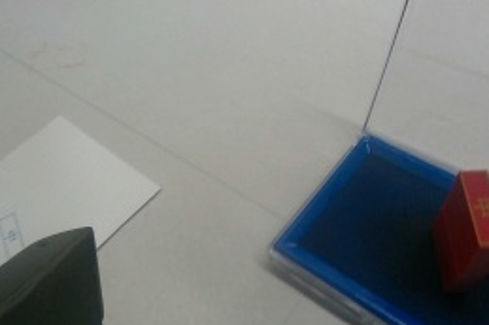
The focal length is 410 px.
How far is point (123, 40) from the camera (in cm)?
31.7
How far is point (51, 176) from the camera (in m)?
0.250
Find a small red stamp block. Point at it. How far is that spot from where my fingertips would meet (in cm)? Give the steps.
Where the fingertips would meet: at (296, 240), depth ≈ 11.2 cm
Small red stamp block: at (472, 225), depth ≈ 14.2 cm
Forward = object depth − fingertip depth = 14.2 − 11.2 = 3.0 cm
Right of the fingertips ≈ 6.4 cm
Down from the fingertips ≈ -0.3 cm
Distance = √(forward² + right² + down²) = √(3.0² + 6.4² + (-0.3)²) = 7.1 cm
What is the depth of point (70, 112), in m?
0.280
